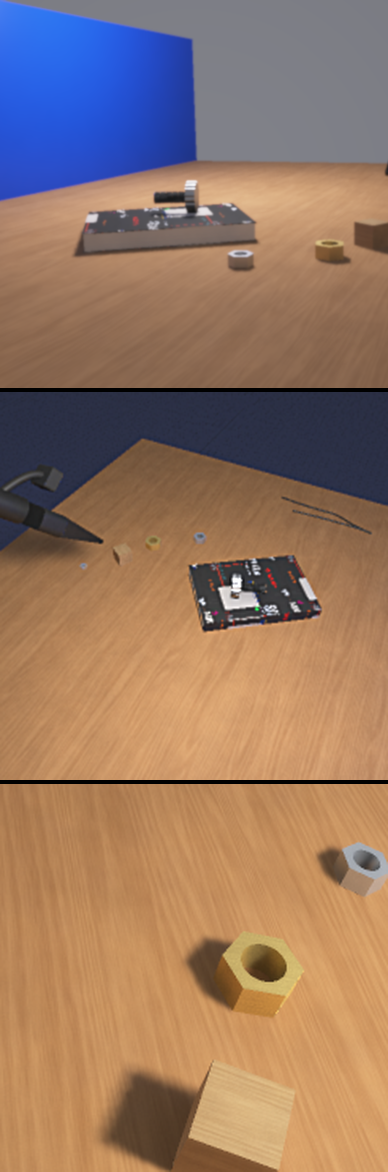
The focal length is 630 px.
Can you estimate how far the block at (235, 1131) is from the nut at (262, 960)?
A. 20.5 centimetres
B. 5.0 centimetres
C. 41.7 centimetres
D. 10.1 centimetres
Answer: D
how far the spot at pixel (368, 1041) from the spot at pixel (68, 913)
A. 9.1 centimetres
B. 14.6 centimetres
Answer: B
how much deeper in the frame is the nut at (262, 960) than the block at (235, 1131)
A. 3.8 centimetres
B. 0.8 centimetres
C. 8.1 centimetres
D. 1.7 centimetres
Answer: C
